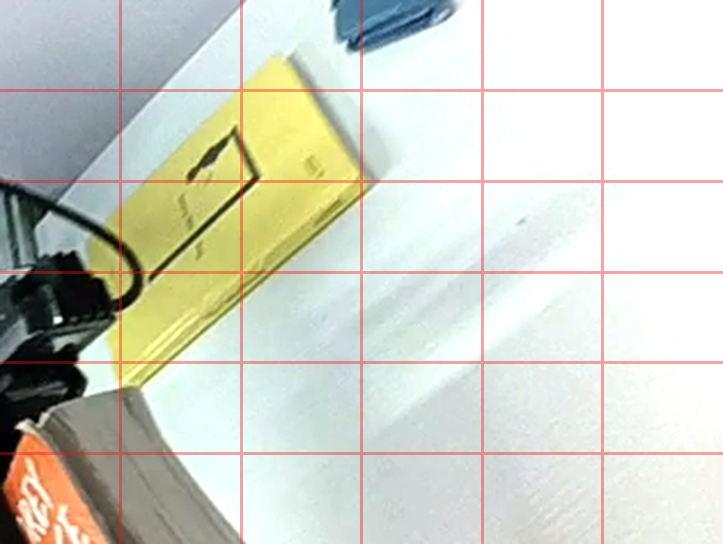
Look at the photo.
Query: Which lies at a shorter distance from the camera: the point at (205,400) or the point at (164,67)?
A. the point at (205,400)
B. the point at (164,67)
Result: A.
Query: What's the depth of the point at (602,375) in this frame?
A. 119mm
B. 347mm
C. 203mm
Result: B.
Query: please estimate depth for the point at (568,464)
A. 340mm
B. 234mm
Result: A.
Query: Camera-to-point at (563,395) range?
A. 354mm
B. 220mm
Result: A.
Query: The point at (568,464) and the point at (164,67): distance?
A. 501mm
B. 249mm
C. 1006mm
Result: A.
